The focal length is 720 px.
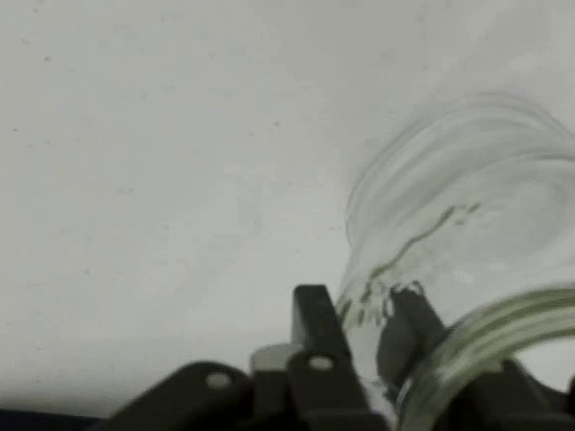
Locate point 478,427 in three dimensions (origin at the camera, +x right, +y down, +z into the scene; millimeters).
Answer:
(30, 33, 113)

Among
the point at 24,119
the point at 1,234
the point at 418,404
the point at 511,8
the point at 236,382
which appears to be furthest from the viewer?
the point at 1,234

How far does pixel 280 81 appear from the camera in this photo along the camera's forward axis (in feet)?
0.902

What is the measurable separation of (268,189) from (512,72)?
0.099 metres

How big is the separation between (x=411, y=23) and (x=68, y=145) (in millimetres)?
145

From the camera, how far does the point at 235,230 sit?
0.298m

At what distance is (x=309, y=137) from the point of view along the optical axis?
0.281 m

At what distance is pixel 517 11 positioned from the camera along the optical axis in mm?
256

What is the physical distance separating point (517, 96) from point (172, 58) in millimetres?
129

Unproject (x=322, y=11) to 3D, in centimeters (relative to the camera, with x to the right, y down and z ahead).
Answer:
(1.2, -7.4, 26.5)

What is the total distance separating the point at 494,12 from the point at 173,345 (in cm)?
19.0

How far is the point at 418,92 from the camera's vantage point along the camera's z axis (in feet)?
0.885

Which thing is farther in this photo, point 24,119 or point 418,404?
point 24,119

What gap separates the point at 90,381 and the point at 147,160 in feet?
0.384

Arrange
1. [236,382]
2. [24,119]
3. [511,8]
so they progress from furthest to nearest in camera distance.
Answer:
[24,119] > [511,8] > [236,382]

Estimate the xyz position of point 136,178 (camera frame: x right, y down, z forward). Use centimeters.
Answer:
(-6.3, -1.5, 29.7)

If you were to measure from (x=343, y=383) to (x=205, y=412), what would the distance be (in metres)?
0.025

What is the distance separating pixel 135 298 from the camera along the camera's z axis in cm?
31.7

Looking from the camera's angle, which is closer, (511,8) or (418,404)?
(418,404)

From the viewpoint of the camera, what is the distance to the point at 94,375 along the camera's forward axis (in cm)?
33.4

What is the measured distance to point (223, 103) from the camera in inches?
11.06

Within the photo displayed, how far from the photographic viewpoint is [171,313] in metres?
0.316

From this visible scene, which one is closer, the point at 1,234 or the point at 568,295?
the point at 568,295
